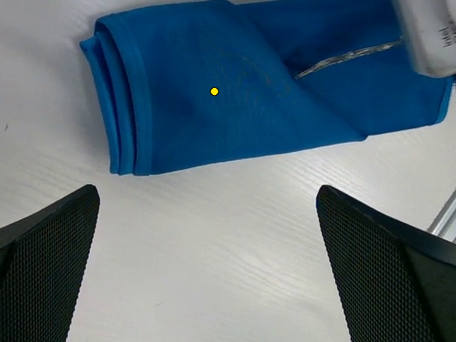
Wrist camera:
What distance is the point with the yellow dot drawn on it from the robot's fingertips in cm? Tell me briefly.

7.3 centimeters in a straight line.

